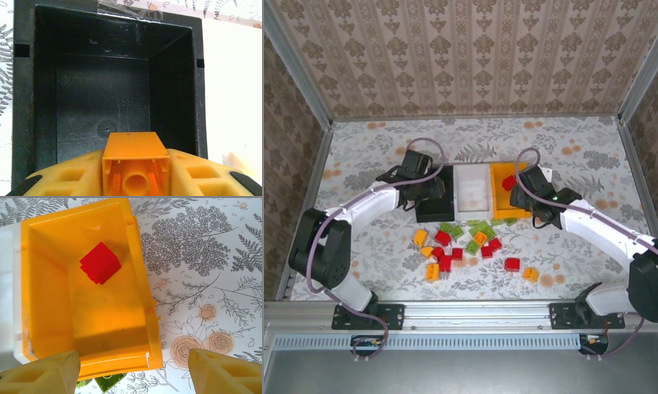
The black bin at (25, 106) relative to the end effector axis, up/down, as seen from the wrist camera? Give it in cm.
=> 3.3 cm up
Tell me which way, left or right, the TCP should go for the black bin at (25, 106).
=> left
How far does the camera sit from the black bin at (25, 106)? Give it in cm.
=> 8.0 cm
